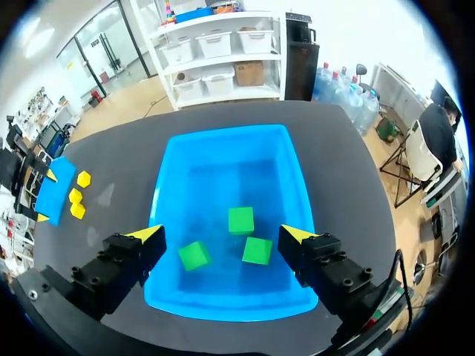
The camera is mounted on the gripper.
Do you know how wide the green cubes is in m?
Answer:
0.031 m
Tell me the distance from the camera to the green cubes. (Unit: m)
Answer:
0.179 m
